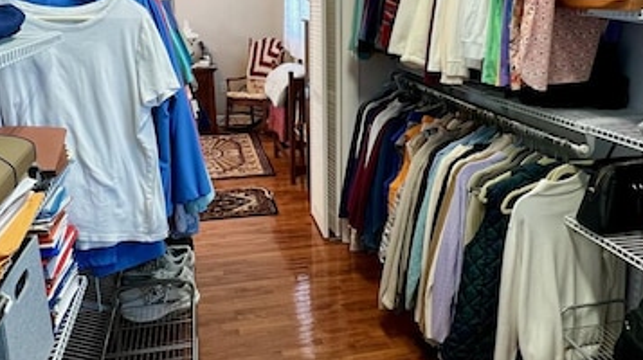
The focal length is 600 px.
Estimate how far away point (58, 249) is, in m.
1.30
